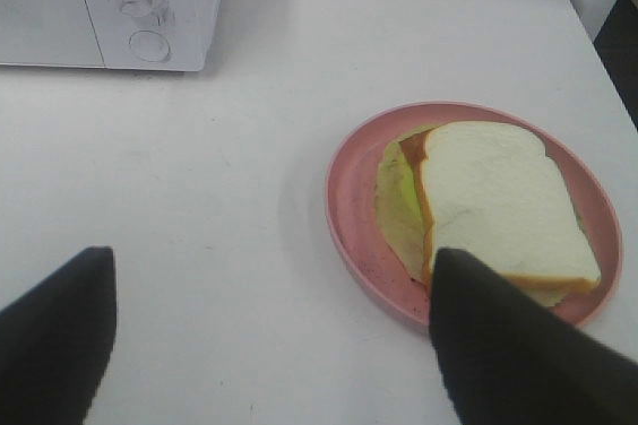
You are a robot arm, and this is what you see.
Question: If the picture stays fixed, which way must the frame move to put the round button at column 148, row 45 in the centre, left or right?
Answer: Left

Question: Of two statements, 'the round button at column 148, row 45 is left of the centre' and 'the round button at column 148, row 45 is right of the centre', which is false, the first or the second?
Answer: The second

